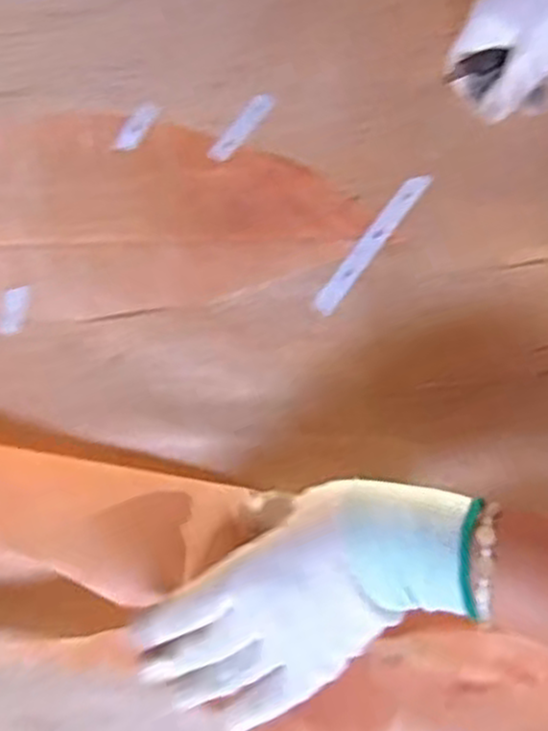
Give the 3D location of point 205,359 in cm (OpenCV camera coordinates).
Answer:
(-4.2, -0.6, 50.5)

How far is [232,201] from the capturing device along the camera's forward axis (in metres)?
0.513

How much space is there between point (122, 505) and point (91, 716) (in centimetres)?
12.5

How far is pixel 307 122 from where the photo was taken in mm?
514

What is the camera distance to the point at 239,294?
1.663ft

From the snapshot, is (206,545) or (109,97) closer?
(206,545)

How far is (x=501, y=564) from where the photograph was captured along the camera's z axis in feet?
1.198

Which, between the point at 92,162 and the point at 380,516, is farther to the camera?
the point at 92,162

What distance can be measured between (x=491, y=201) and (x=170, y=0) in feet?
0.892

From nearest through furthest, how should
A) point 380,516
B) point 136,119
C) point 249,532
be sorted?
1. point 380,516
2. point 249,532
3. point 136,119

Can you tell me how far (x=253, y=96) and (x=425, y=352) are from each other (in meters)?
0.213

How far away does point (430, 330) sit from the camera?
19.34 inches

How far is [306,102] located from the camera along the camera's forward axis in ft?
1.688

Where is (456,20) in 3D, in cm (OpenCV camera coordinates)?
(12.8, -24.5, 50.5)

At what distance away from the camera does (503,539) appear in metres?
0.368

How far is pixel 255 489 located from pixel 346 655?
0.368 feet

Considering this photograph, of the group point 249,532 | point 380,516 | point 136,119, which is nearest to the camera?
point 380,516

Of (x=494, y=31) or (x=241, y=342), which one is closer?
(x=494, y=31)

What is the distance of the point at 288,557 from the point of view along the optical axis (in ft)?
1.338

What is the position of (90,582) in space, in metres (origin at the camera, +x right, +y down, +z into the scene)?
(-0.101, 0.119, 0.476)

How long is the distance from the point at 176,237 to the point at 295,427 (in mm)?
147

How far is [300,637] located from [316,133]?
311 millimetres

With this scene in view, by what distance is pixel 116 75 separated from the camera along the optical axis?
1.736ft
